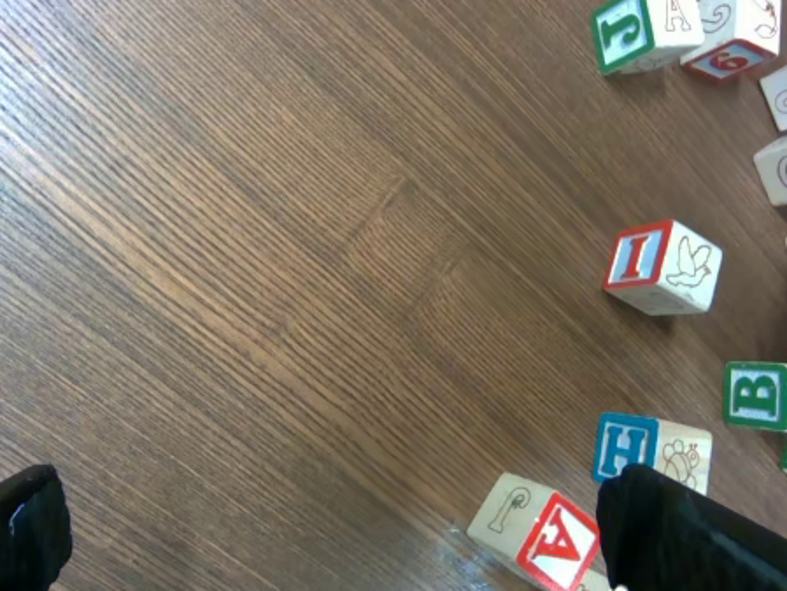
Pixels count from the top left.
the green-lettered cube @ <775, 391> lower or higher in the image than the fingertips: higher
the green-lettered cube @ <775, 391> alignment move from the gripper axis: right: 195mm / down: 77mm
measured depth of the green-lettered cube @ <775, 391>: 253mm
